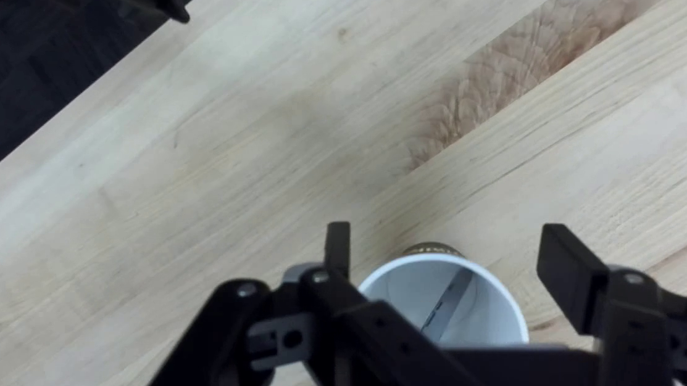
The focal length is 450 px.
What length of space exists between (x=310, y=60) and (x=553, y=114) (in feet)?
0.557

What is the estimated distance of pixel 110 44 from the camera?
1.307m

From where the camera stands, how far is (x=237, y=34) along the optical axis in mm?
331

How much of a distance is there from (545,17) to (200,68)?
0.242 meters

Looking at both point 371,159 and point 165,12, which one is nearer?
point 165,12

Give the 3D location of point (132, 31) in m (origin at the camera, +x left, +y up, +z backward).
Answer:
(0.584, 0.448, -1.292)

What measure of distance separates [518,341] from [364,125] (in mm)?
175

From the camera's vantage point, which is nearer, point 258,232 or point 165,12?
point 165,12

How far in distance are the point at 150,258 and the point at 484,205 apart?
0.255 m

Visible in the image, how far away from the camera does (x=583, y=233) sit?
0.973ft

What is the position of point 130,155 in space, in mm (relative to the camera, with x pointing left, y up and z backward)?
(162, 29, -354)

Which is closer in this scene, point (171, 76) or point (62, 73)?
point (171, 76)

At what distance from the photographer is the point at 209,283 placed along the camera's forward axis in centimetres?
35.1

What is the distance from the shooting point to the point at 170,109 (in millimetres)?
345

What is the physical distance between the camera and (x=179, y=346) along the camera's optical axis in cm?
9.5

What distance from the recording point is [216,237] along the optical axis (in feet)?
1.137

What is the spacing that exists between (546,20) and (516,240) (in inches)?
5.78

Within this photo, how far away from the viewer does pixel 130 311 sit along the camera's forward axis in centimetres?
36.5

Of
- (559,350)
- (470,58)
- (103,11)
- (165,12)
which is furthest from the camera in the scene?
(103,11)

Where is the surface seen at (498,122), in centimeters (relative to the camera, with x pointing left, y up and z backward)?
(-10.5, 4.8, -30.2)

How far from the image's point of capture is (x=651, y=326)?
91 millimetres

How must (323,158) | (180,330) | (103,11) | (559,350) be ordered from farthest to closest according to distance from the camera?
(103,11) > (180,330) > (323,158) > (559,350)

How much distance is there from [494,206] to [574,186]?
53mm
